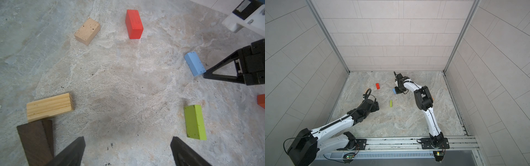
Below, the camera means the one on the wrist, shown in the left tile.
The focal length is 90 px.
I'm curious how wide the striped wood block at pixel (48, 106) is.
3.0 cm
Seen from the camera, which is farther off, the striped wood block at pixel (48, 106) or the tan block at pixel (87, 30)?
The tan block
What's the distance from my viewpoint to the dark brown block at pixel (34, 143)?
13.1 cm
